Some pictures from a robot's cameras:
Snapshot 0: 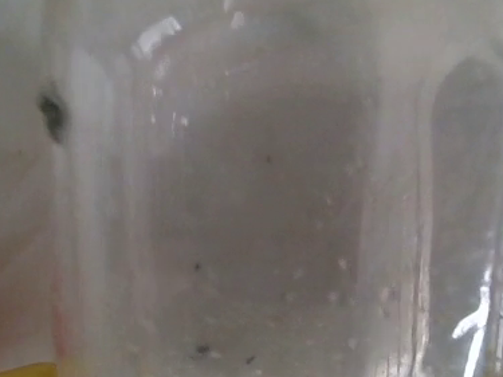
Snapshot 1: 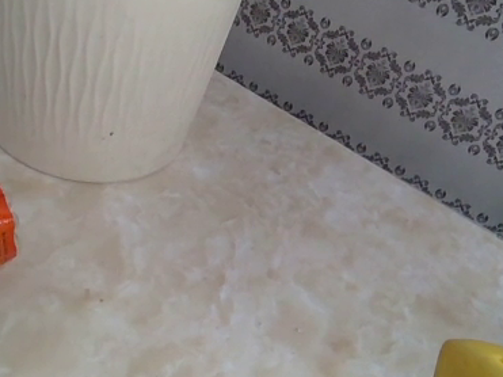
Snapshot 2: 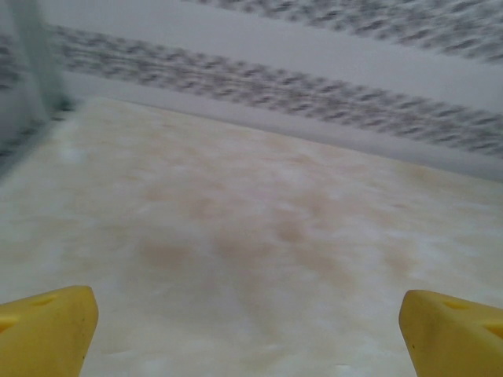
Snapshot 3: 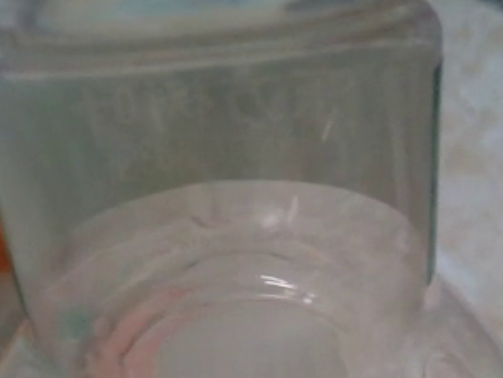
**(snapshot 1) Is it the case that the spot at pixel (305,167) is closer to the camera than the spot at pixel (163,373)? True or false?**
false

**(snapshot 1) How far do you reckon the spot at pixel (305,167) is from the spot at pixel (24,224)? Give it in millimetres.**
The distance is about 321 millimeters.

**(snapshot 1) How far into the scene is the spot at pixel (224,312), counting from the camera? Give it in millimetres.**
About 447 millimeters from the camera.

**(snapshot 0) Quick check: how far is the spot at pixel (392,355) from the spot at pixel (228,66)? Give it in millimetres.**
70 millimeters

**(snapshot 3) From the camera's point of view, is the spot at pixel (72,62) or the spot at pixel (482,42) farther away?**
The farther one is the spot at pixel (482,42).

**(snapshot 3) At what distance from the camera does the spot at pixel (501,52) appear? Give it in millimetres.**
532 millimeters, roughly.

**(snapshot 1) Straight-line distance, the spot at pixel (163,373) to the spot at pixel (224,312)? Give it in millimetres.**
Looks like 77 millimeters.

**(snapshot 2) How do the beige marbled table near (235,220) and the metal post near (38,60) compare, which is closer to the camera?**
Should be the beige marbled table.

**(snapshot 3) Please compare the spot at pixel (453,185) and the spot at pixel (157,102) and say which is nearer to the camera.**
The spot at pixel (157,102) is closer.

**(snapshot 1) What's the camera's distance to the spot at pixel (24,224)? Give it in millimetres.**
The spot at pixel (24,224) sits about 443 millimeters away.

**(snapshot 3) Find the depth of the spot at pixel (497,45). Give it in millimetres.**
I'd say 537 millimeters.

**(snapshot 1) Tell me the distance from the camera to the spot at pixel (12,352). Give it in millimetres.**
I'd say 364 millimeters.

